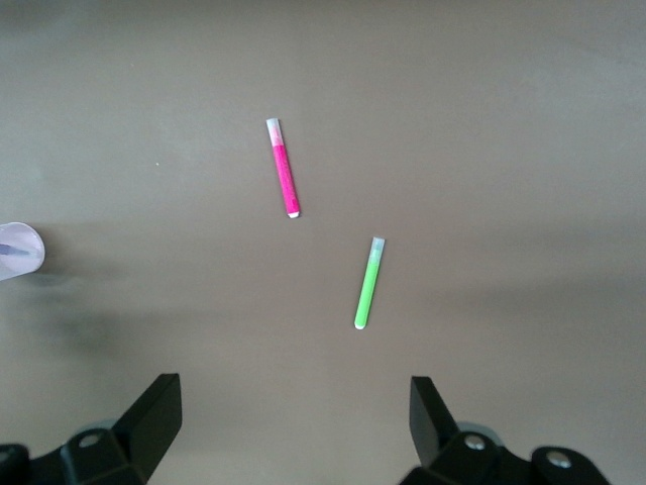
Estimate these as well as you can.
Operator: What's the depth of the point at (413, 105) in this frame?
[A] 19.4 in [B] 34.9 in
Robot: A
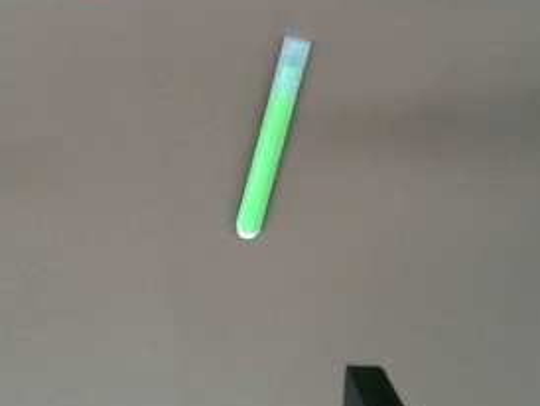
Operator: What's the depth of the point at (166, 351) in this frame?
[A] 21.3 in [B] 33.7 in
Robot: A
